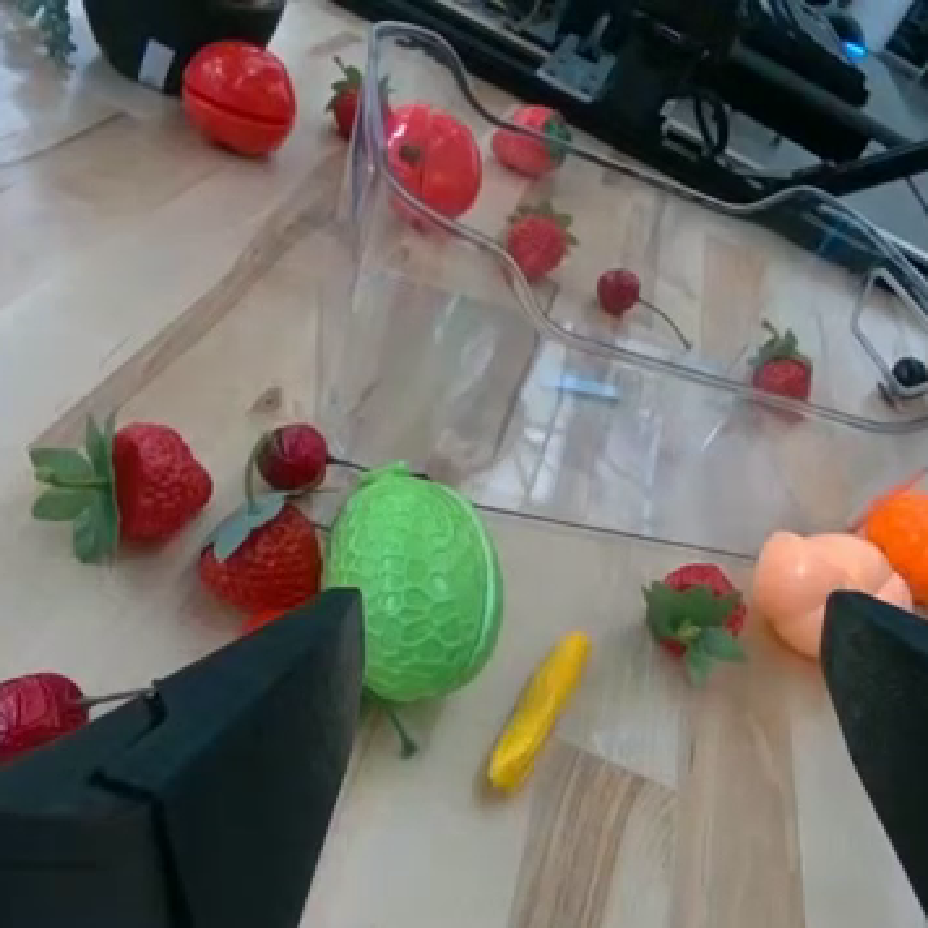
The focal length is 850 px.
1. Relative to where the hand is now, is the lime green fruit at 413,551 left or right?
Measured against the claw, the lime green fruit at 413,551 lies left.
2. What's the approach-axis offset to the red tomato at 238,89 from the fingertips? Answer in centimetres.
Along the gripper's pointing direction, the red tomato at 238,89 lies ahead of the fingertips by 28.9 centimetres.
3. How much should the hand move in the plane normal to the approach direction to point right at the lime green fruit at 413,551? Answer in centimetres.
The in-plane displacement from the gripper axis to the lime green fruit at 413,551 amounts to 3.7 centimetres left and 3.2 centimetres down.
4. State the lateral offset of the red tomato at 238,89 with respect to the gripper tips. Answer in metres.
The arm's lateral step to align the jaws with the red tomato at 238,89 is 0.130 metres left.
